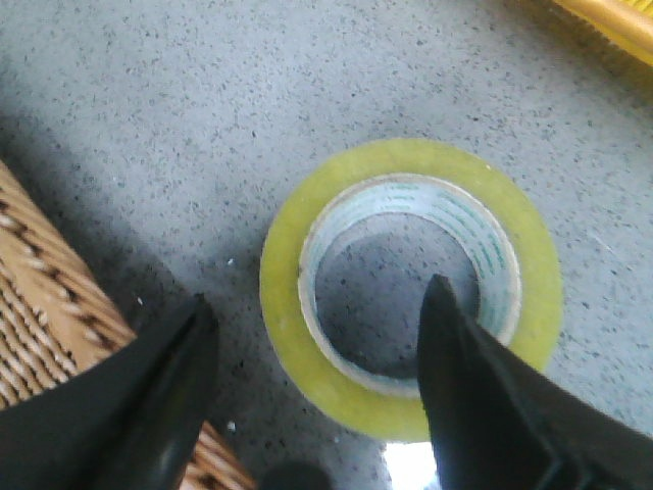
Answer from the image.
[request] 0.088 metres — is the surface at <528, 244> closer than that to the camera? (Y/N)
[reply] N.
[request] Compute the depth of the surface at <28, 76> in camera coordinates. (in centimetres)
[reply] Around 27.1 centimetres.
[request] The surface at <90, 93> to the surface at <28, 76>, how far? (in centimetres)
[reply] Around 3.7 centimetres.
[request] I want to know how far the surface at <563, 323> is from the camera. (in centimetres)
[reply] Around 22.6 centimetres.
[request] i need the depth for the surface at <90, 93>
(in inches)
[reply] Around 10.5 inches.
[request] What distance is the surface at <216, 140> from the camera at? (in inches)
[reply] Around 10.1 inches.
